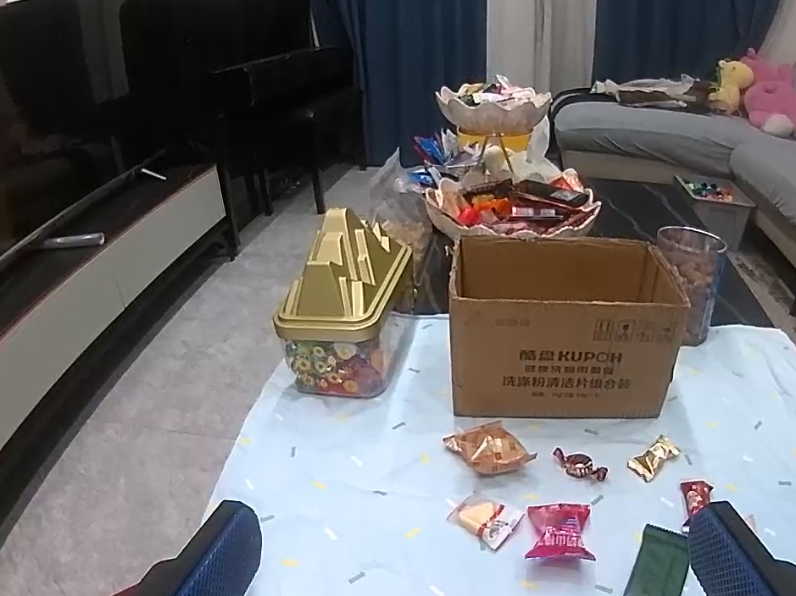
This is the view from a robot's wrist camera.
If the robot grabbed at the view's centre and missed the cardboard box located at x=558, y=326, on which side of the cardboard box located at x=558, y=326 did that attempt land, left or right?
left
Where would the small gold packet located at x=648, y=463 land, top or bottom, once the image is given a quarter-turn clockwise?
bottom
